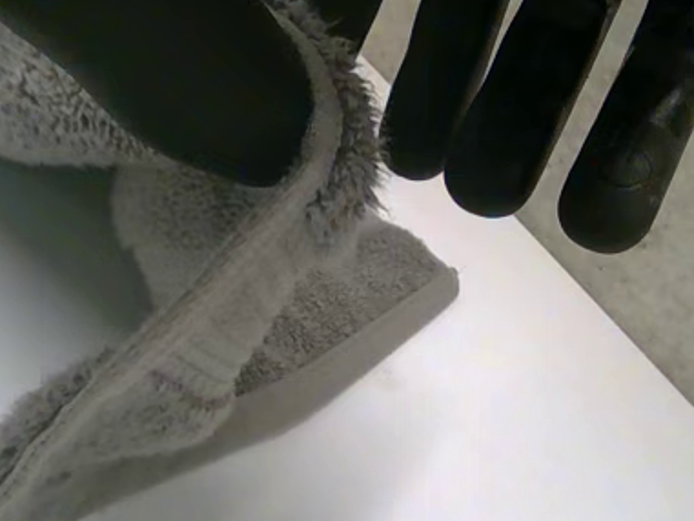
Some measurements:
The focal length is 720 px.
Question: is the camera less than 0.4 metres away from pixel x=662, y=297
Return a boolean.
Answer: false

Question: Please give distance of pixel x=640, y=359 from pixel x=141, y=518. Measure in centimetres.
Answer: 48.5 centimetres

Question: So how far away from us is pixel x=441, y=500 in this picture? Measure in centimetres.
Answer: 30.8 centimetres

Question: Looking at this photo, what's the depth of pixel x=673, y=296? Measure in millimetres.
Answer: 598 millimetres

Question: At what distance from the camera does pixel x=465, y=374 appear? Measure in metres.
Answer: 0.393 metres

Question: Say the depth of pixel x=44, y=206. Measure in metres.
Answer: 0.273 metres

